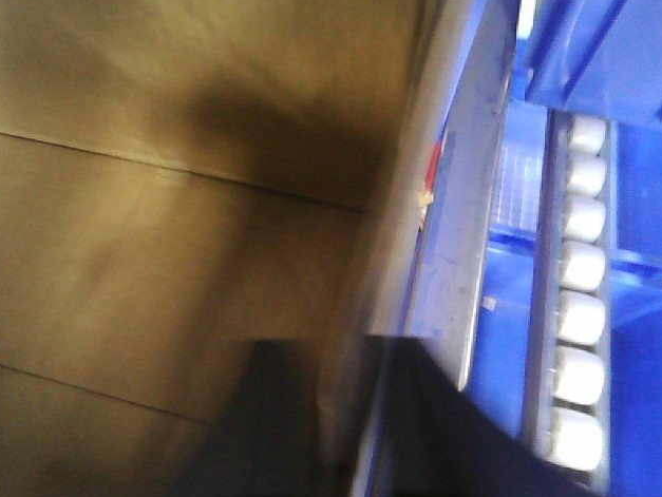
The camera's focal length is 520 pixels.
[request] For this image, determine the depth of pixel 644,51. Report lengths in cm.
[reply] Somewhere near 31.6 cm.
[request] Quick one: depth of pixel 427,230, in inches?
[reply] 12.7 in or so.
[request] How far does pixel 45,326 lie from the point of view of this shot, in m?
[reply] Maybe 0.294 m.
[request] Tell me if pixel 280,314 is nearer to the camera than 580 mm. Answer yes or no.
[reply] yes
